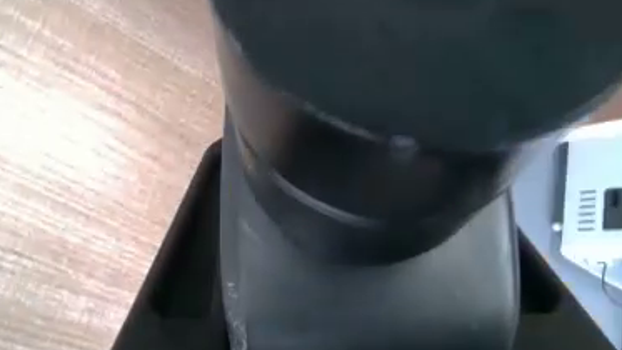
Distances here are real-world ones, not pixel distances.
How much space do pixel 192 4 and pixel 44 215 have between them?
0.14m

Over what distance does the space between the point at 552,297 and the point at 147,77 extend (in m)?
0.24

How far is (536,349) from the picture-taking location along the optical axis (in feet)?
0.26

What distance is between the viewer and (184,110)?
0.29 m

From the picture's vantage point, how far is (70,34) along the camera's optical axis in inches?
10.12

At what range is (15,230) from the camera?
0.23 metres

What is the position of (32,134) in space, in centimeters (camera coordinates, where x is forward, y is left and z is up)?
(24.2, 12.7, 1.9)

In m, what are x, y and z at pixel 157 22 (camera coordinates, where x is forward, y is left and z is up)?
(0.287, 0.082, 0.082)

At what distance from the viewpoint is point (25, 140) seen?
240 mm

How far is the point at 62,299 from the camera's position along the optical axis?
9.59 inches

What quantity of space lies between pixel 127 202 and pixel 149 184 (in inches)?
0.59

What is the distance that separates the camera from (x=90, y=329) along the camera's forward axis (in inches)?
9.87

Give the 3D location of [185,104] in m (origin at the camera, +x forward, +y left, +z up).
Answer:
(0.295, 0.068, 0.039)

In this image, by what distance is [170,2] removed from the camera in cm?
29.4

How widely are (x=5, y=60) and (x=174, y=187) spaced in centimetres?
10.0

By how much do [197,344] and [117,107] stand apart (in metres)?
0.22

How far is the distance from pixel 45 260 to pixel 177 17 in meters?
0.14

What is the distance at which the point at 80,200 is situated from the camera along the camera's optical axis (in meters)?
0.25
